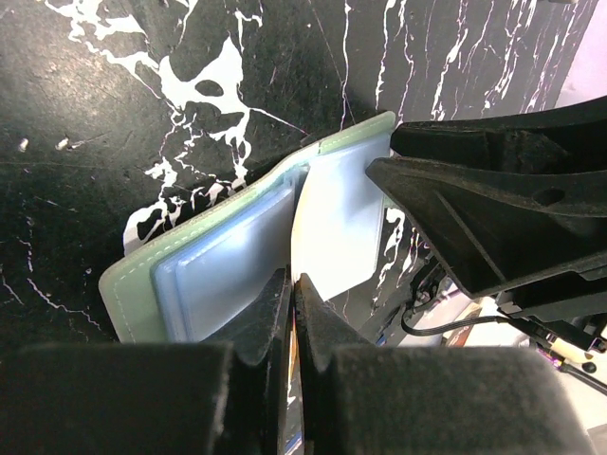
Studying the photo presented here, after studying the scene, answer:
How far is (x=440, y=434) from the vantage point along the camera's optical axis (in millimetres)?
29

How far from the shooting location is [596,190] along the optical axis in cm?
11.7

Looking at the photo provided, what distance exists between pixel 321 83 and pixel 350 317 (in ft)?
0.625

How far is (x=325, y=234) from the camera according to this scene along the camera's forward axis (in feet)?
0.623

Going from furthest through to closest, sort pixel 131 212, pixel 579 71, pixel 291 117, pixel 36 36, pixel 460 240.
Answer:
pixel 579 71 → pixel 460 240 → pixel 291 117 → pixel 131 212 → pixel 36 36

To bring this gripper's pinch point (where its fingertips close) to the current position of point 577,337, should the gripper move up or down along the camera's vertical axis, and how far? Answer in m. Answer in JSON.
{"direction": "down", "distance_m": 0.078}

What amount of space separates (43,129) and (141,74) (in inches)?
1.06

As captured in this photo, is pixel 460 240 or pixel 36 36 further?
pixel 460 240

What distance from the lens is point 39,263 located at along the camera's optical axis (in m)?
0.097

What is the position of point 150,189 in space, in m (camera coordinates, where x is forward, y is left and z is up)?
(0.111, 0.044, 0.012)

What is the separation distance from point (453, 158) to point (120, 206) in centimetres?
15.3

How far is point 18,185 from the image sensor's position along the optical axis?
0.280 feet

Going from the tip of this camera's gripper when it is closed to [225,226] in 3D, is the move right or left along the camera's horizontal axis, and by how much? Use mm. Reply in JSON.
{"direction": "left", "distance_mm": 23}

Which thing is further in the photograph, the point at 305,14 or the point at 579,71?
the point at 579,71

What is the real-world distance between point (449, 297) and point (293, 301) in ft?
1.491

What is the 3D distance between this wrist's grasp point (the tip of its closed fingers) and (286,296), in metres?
0.036

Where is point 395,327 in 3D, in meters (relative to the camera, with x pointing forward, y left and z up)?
(0.398, -0.107, -0.104)

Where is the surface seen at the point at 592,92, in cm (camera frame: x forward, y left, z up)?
(49.1, -39.5, 18.4)

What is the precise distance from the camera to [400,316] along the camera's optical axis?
1.285 feet

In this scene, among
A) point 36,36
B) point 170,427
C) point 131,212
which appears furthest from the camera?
point 131,212

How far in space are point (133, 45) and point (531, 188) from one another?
133mm

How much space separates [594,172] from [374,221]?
114 mm

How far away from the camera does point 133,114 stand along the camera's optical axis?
0.097m

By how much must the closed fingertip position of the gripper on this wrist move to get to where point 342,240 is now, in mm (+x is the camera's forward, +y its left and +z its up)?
(57, -27, 13)

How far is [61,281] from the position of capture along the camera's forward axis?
0.339 feet

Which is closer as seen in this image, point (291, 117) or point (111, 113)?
point (111, 113)

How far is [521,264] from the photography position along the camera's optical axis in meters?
0.153
